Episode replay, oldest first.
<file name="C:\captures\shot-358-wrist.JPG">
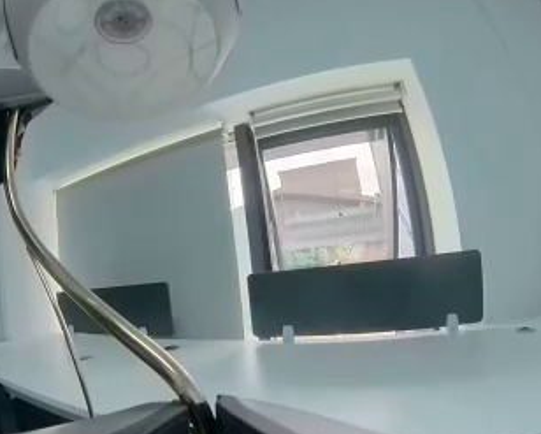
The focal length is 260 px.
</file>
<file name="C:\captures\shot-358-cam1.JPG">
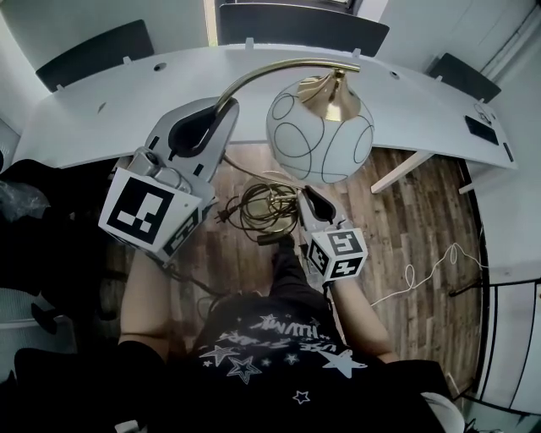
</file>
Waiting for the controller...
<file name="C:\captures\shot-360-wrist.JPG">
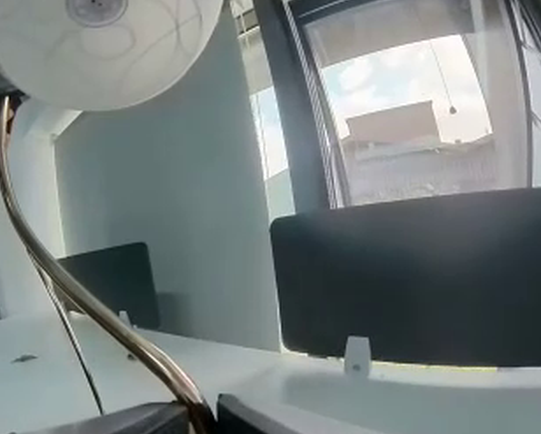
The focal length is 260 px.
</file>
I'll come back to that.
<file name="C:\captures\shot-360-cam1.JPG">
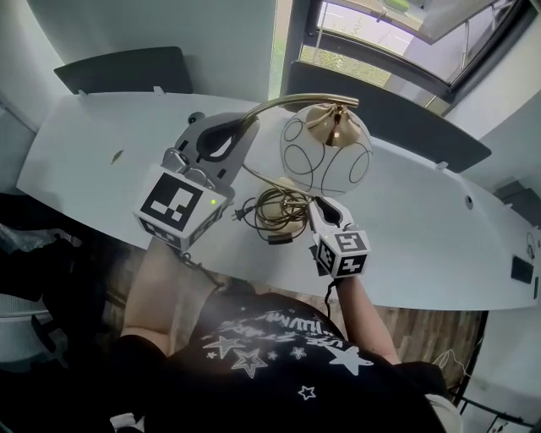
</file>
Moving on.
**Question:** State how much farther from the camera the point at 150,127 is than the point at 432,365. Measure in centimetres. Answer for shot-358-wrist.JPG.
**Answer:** About 66.0 centimeters.

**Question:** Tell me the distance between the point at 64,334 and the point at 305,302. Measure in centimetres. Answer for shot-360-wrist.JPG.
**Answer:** Around 75.0 centimeters, point to point.

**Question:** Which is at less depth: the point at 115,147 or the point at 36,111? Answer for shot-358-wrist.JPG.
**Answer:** Pretty sure it's the point at 36,111.

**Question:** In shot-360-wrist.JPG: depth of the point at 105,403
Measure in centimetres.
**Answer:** 29.7 centimeters or so.

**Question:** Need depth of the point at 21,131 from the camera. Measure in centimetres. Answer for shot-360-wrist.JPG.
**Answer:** I'd say 107.8 centimeters.

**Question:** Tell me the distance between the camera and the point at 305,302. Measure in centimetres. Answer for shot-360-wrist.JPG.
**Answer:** Approximately 41.2 centimeters.

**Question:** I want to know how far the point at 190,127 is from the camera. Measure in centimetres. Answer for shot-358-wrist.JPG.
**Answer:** The camera is 125.8 centimeters from the point at 190,127.

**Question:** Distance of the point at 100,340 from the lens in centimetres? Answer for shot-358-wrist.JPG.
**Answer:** That's 95.3 centimeters.

